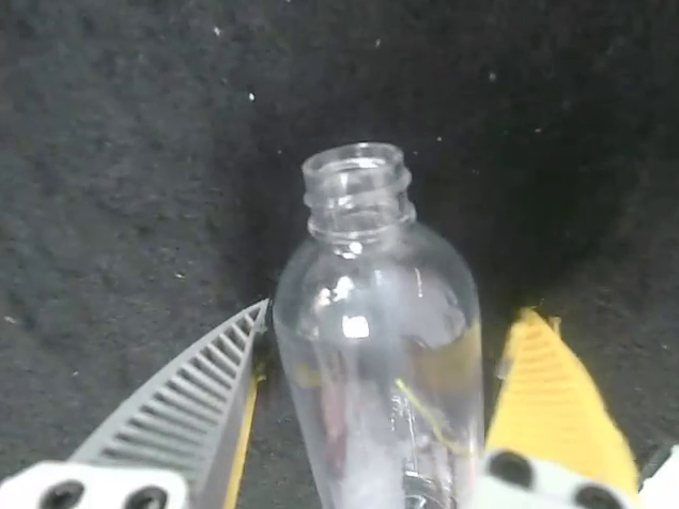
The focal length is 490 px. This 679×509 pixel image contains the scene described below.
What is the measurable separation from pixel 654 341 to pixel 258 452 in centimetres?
11.4

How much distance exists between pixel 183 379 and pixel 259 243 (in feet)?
0.114

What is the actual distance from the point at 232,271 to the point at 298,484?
0.254ft

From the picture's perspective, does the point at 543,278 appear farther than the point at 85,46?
Yes

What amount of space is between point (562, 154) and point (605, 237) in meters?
0.025

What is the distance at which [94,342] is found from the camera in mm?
127

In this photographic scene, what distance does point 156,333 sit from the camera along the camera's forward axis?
0.126m

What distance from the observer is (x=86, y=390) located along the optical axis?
0.440 ft

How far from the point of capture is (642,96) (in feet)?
0.342

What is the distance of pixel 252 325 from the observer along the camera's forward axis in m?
0.112

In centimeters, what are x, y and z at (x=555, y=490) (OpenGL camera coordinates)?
(3.2, -3.5, -7.4)

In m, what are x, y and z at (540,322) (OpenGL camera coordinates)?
(0.048, -0.016, -0.118)

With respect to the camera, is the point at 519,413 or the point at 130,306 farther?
the point at 130,306

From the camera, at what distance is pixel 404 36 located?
9.7 centimetres

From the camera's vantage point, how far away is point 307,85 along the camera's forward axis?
10.0 centimetres

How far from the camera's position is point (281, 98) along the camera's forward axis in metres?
0.101
